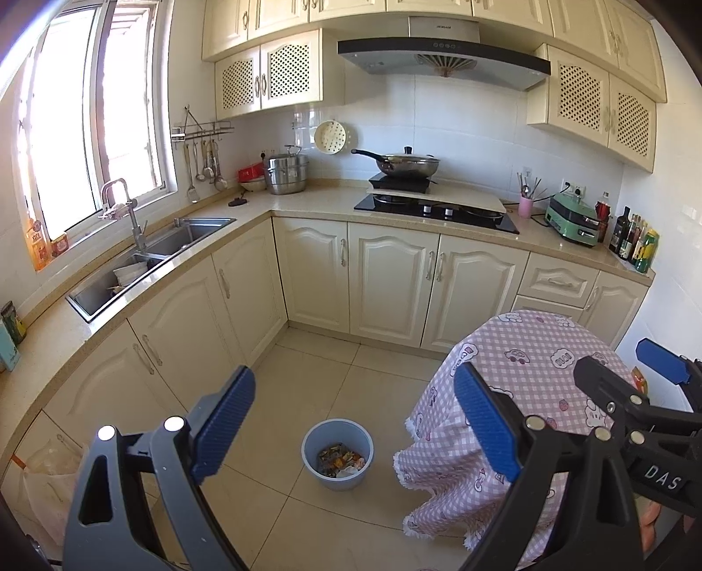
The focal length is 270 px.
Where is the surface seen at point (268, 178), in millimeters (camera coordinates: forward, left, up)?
(1466, 510, 689)

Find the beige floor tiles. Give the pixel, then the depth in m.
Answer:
(315, 377), 1.392 m

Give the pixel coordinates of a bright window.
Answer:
[87,131]

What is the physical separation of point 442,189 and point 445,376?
3.378 feet

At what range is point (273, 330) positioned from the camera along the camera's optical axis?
1.504 metres

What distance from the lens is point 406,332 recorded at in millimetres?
1409

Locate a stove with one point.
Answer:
(434, 211)

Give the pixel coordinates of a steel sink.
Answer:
(148,259)

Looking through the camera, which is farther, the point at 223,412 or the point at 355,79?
the point at 355,79

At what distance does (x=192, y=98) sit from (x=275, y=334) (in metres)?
1.552

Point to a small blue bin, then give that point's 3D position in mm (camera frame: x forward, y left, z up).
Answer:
(337, 453), at (962, 64, -656)

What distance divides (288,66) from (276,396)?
176.4cm

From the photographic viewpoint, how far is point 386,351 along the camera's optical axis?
1.547m

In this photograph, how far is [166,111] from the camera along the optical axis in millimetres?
950

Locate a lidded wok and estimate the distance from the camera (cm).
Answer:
(405, 162), 113.5 cm

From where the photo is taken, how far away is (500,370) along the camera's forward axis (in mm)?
523

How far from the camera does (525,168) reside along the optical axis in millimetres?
1201

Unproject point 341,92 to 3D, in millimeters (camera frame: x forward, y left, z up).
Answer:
(1257, 72, 1175)

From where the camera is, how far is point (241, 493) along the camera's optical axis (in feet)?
2.705

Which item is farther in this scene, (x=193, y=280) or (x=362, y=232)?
(x=362, y=232)

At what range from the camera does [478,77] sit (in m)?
0.975

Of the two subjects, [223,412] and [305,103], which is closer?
[223,412]

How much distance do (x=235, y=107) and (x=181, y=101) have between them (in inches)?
14.03
